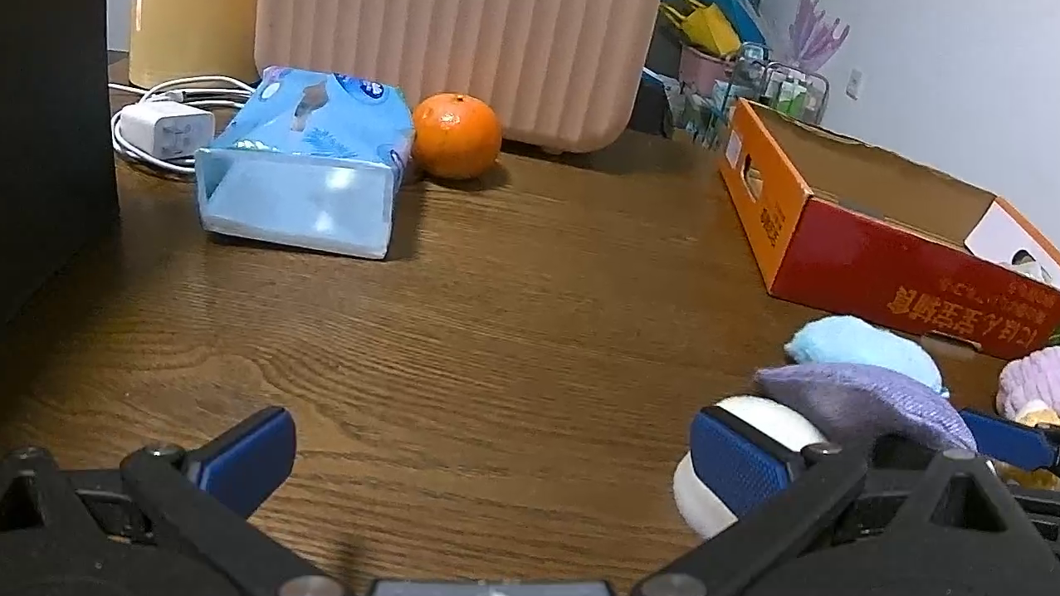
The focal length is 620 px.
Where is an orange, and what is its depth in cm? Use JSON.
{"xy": [458, 130], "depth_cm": 38.8}
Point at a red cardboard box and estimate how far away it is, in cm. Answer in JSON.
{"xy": [851, 227], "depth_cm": 32.4}
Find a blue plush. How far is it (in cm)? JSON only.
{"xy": [837, 340], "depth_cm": 27.4}
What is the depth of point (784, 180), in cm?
36.2
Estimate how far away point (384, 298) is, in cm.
29.2
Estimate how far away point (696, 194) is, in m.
0.476
